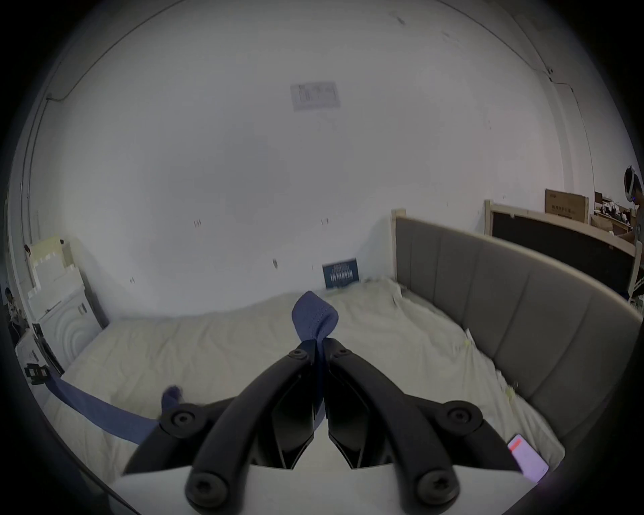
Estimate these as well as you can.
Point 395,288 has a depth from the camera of 75.6 cm.
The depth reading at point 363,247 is 95.6 cm.
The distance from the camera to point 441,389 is 31.5 cm.
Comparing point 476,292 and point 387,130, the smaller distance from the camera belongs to point 476,292.
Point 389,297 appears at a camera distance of 72.7 cm.
